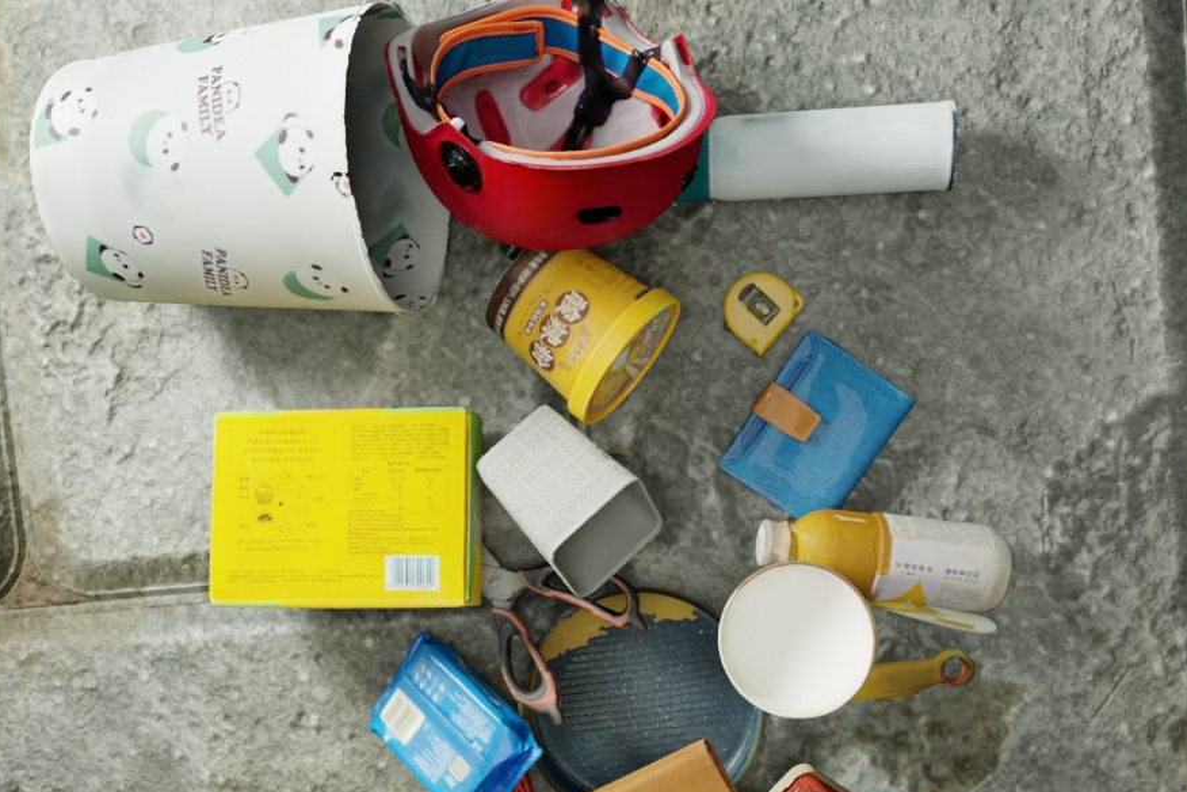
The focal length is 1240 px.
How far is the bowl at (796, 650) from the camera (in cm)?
92.4
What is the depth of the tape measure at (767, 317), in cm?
98.8
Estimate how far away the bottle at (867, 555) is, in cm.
95.9
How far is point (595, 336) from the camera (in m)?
0.911
